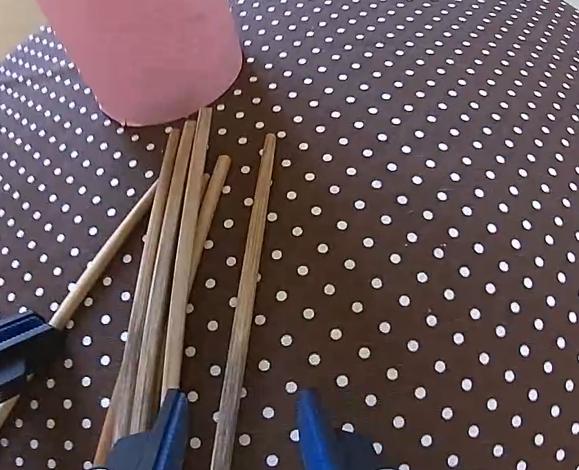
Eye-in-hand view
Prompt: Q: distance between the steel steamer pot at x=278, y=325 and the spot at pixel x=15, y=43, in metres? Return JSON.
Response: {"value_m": null}

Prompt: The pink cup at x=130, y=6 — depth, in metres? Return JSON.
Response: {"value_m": 0.137}

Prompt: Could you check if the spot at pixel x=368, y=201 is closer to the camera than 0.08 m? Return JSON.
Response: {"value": false}

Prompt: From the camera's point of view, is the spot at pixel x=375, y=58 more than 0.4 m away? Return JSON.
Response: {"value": false}

